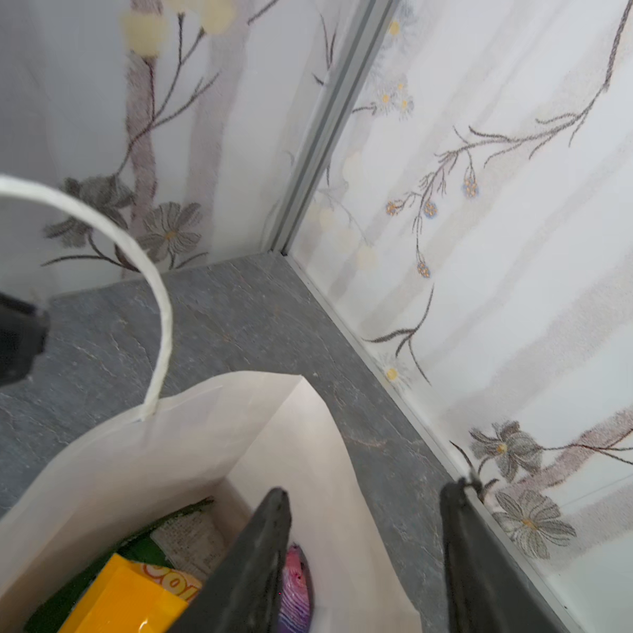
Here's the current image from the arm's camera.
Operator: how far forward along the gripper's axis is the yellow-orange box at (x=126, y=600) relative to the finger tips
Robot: 2.7cm
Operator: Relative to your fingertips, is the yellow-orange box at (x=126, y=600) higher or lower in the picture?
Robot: lower
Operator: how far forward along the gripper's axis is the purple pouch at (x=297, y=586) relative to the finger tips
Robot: 7.0cm
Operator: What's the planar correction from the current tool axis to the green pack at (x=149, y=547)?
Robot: left 16.8cm / down 20.3cm
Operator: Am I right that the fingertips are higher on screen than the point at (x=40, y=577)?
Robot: yes
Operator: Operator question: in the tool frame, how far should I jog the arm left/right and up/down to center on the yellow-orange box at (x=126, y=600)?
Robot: left 10.5cm / down 9.6cm
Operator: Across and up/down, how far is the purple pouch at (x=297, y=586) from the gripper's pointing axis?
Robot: left 4.1cm / down 17.3cm
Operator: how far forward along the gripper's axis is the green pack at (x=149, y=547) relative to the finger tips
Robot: 11.3cm
